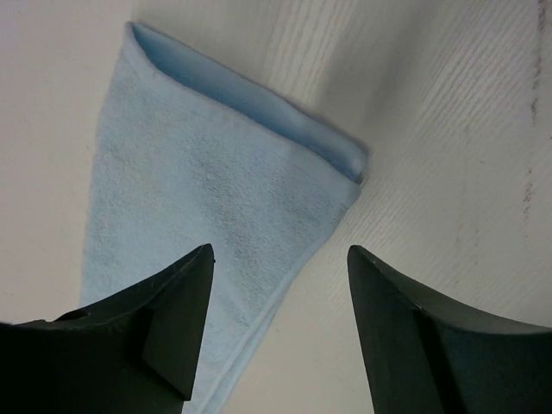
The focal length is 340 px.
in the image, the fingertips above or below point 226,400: Above.
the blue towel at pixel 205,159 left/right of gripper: Left.
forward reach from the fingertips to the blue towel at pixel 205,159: 8.4 cm.
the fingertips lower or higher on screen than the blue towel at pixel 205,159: Lower.
